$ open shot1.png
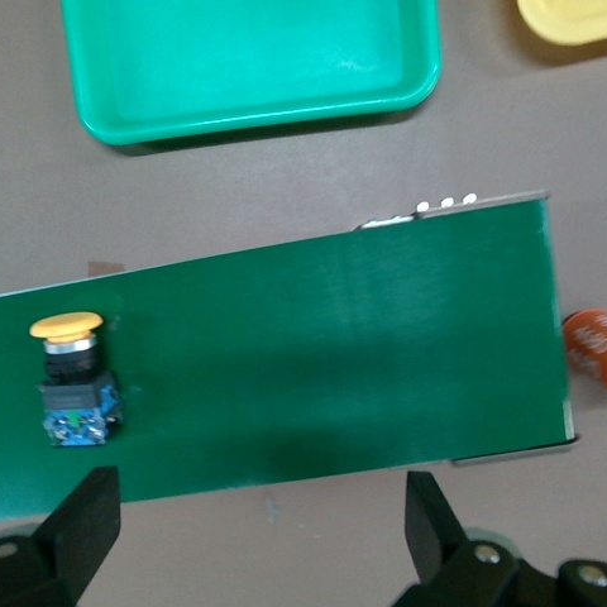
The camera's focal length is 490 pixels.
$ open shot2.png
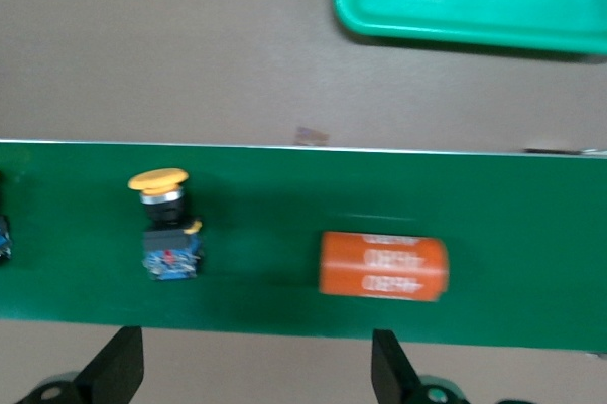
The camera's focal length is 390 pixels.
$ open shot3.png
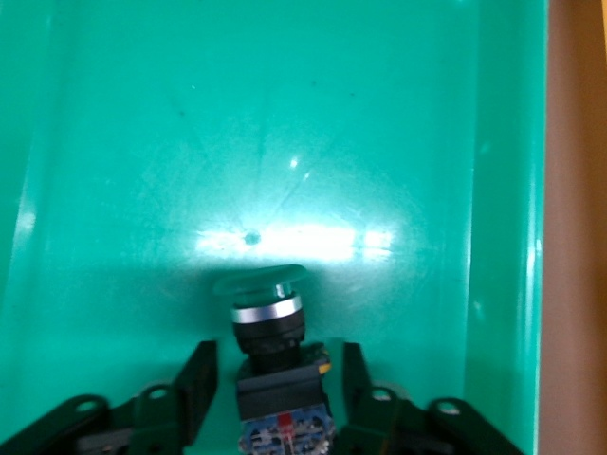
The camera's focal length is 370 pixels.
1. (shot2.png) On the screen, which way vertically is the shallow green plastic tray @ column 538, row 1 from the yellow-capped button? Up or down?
up
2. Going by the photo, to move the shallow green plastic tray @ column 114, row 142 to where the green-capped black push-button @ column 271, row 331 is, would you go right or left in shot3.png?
right
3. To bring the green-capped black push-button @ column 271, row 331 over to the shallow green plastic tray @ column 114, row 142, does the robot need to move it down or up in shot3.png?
up
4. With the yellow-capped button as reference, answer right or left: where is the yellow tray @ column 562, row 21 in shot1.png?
right
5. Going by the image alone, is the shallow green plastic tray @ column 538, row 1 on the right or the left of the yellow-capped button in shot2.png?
right
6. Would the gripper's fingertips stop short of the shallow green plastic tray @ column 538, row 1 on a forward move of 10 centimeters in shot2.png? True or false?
true
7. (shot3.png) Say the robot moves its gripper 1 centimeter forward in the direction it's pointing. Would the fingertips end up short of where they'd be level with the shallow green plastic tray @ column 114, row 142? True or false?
true
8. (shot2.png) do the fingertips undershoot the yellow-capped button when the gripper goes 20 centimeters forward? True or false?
false
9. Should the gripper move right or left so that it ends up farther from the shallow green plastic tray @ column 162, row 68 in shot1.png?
right
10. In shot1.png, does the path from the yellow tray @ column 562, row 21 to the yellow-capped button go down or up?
down
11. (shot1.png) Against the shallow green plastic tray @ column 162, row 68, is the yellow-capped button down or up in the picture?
down
